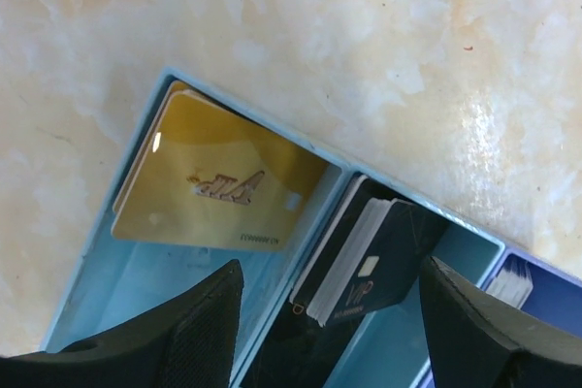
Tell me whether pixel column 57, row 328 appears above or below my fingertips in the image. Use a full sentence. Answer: In the image, pixel column 57, row 328 is below the fingertips.
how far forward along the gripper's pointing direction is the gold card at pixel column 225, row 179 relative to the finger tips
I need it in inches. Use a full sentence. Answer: To be level with the gold card at pixel column 225, row 179, the gripper must still advance 1.2 inches.
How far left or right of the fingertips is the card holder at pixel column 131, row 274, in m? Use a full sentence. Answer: The left/right displacement of the card holder at pixel column 131, row 274 relative to the tool tip is 0.111 meters left.
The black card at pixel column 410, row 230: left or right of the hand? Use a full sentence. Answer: Relative to my fingers, the black card at pixel column 410, row 230 is on my right.
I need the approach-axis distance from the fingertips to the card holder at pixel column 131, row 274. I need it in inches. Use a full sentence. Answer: Along the tool axis, the card holder at pixel column 131, row 274 sits beyond the tool tip by 1.6 inches.
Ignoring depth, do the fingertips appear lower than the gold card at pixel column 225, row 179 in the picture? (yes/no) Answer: Yes.
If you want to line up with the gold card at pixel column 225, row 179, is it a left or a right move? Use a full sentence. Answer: To bring the tool in line with the gold card at pixel column 225, row 179, nudge it left.
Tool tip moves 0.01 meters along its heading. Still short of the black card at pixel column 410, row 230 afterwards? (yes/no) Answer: yes
